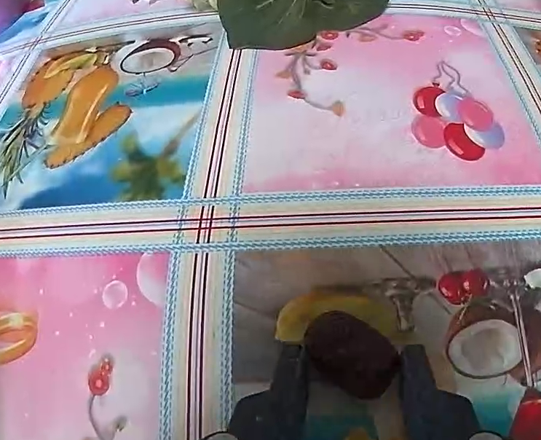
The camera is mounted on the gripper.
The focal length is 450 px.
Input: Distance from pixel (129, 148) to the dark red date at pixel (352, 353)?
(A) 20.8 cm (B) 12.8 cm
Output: (B)
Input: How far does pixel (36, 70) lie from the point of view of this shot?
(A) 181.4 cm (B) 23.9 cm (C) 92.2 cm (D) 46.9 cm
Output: (B)
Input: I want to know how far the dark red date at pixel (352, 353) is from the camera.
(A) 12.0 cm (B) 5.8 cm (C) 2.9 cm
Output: (A)
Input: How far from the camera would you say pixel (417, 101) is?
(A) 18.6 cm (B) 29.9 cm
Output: (A)
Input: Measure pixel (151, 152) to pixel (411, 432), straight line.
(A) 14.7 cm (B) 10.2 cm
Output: (A)
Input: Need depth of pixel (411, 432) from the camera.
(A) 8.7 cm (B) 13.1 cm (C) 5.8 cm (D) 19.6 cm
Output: (A)
